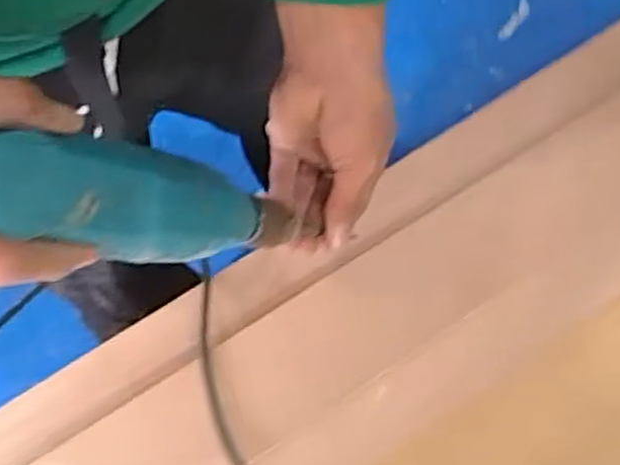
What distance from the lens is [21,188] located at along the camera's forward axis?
32.0 cm

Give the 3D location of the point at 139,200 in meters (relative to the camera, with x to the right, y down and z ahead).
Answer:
(-0.083, -0.016, 0.366)

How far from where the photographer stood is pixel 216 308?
669 millimetres

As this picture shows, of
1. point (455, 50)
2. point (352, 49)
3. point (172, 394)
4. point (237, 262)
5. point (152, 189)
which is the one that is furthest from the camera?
point (455, 50)

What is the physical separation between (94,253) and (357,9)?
8.50 inches

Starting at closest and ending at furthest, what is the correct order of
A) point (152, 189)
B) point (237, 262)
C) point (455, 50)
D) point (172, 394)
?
1. point (152, 189)
2. point (172, 394)
3. point (237, 262)
4. point (455, 50)

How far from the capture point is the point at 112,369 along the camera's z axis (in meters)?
0.662

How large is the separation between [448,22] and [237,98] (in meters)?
0.929

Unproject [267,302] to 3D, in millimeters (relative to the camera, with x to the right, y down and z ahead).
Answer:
(-39, 66, 697)

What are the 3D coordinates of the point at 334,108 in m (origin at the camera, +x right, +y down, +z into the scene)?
(0.017, -0.081, 0.471)

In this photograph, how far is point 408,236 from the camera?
2.287ft

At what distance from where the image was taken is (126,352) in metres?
0.667

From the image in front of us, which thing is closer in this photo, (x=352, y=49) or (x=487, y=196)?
(x=352, y=49)

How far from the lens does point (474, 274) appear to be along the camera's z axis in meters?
0.700

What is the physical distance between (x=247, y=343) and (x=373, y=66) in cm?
32.8

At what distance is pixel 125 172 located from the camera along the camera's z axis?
36.2 centimetres

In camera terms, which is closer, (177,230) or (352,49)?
(177,230)

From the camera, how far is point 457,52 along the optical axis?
4.751 feet

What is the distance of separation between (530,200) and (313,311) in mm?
233

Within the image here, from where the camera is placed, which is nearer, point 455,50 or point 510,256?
point 510,256

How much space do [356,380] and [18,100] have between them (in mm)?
453

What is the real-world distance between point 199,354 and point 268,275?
10.4 cm

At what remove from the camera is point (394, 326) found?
0.713 m
